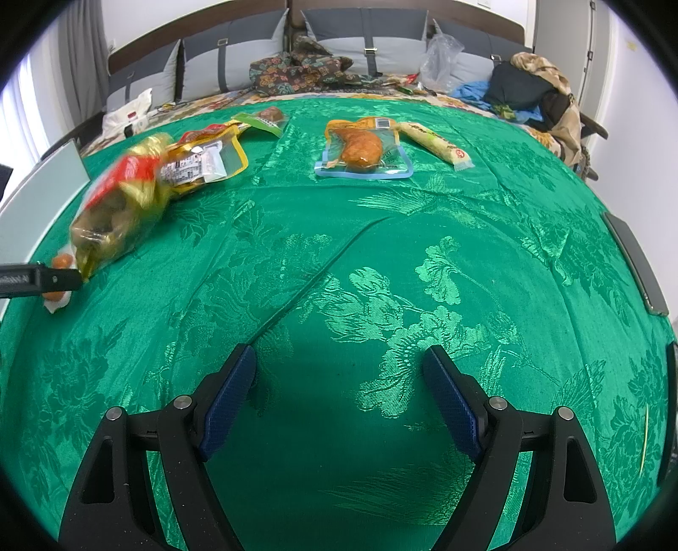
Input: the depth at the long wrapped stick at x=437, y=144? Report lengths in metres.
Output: 0.243 m
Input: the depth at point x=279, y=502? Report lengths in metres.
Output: 0.078 m
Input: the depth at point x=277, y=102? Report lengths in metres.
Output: 0.411 m
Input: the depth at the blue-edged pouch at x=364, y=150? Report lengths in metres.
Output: 0.217 m
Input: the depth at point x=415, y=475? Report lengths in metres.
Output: 0.085 m
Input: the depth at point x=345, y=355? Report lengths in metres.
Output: 0.122 m
